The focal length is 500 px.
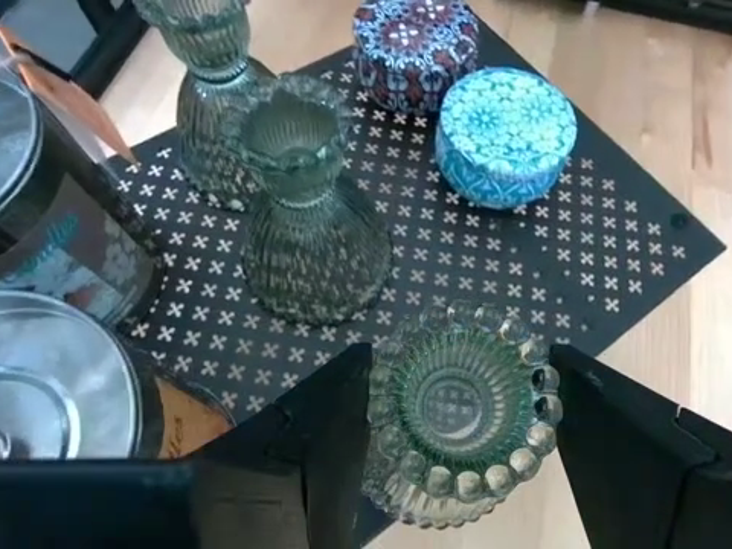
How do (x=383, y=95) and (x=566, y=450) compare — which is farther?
(x=383, y=95)

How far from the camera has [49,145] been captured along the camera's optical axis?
6.14 inches

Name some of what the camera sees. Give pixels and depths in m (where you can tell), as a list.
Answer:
- purple patterned holder [412, 48]: 0.231 m
- blue holder [504, 134]: 0.212 m
- green glass holder [455, 410]

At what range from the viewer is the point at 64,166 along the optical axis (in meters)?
0.162

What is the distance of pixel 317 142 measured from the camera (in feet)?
0.495

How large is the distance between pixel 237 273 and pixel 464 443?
0.518 ft

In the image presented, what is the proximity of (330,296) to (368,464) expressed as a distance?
0.118 metres

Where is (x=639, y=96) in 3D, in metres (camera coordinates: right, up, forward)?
(0.261, 0.170, 0.448)

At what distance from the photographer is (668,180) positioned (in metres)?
0.407

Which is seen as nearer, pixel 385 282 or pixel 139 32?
pixel 385 282

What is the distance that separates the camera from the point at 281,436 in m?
0.065

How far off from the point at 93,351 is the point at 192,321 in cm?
9.4

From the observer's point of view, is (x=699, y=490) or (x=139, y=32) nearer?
(x=699, y=490)

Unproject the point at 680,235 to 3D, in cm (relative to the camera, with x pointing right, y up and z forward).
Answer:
(15.7, 2.0, 23.2)

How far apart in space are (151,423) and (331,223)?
0.092m

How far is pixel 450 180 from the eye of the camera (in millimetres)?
230

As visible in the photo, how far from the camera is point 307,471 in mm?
61

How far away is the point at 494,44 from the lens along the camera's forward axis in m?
0.289
